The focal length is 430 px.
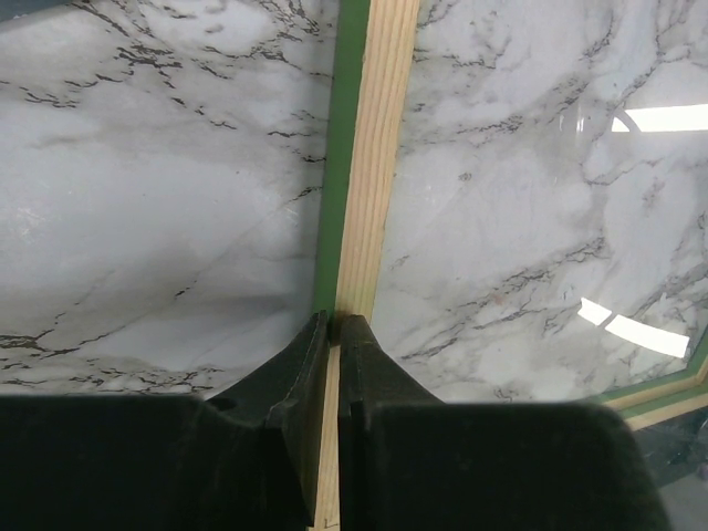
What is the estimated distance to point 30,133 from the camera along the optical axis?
0.362 ft

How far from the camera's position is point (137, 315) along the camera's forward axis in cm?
14.1

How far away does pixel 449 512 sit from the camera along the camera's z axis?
2.9 cm

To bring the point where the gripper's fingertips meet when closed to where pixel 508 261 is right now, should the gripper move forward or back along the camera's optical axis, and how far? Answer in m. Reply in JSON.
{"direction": "forward", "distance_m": 0.053}

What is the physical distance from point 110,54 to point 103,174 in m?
0.031

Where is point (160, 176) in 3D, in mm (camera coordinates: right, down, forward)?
(-58, -28, 127)

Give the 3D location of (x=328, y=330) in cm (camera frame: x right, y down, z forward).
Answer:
(-1.0, 2.0, 14.7)

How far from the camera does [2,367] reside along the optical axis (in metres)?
0.130

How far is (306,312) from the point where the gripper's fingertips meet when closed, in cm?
2.3

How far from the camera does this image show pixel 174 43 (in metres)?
0.115

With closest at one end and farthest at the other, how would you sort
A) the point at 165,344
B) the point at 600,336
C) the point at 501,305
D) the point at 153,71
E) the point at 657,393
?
1. the point at 153,71
2. the point at 165,344
3. the point at 501,305
4. the point at 600,336
5. the point at 657,393

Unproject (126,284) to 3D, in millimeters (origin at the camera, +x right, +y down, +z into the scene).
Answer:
(-72, 4, 135)

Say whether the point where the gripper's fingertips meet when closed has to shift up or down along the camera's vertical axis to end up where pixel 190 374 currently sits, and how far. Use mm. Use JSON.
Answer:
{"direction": "down", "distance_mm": 19}

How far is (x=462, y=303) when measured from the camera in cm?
20.1

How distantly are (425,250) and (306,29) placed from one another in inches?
3.64

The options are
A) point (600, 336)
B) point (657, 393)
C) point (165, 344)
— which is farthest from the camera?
point (657, 393)

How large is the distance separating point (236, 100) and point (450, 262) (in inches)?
4.26

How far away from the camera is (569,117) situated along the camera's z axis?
7.22 inches

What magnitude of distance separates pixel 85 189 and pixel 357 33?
91 millimetres

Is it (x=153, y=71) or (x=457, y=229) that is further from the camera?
(x=457, y=229)

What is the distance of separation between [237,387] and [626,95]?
20.6 cm

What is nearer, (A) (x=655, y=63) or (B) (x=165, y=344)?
(B) (x=165, y=344)

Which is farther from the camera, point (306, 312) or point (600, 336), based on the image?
point (600, 336)

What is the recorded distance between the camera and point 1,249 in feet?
0.386

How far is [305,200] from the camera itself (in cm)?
14.9

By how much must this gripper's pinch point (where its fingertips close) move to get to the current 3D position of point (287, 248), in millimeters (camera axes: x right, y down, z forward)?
(-18, -27, 4)

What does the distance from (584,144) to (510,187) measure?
0.141 ft
